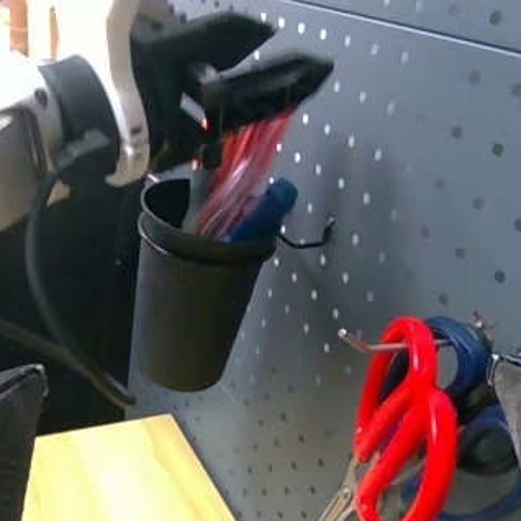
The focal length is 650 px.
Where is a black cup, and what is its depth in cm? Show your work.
Location: (192, 313)
Endpoints: (137, 268), (245, 313)
Size in pixels = sqrt((245 - 137)^2 + (313 - 268)^2) = 117 px
Physical size ≈ 6.9 cm
Depth = focal length * physical size / size in pixels = 650 * 6.9 / 117 = 38.3 cm
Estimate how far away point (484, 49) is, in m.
0.261
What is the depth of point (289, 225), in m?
0.411
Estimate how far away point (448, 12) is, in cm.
27.7
